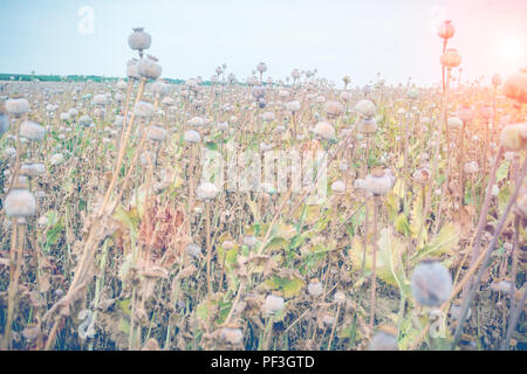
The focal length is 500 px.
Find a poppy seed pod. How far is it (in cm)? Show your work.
Pixel: (431, 283)
Opposite edges: (428, 260), (433, 305)
Apparent size = sqrt((433 - 428)^2 + (305 - 260)^2) = 45 px
Real size ≈ 4.5 cm
Depth = focal length * real size / apparent size = 500 * 4.5 / 45 = 50.0 cm
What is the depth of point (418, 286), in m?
0.499
